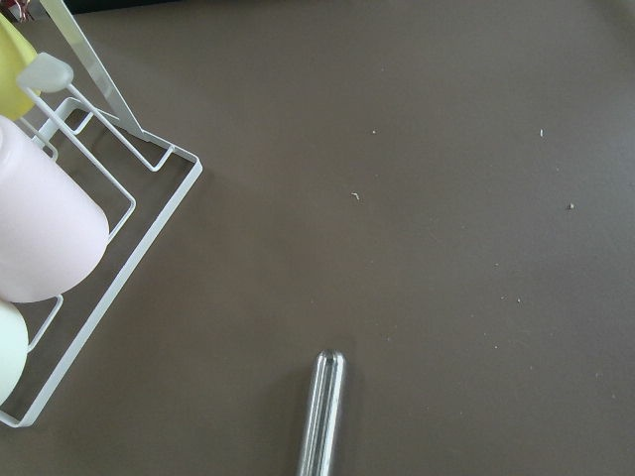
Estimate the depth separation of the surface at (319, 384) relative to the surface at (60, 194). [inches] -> 3.2
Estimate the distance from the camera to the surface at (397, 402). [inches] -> 12.8
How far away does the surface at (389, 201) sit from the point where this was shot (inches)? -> 14.8
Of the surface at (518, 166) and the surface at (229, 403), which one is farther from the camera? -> surface at (518, 166)
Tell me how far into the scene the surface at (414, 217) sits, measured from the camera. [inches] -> 14.7
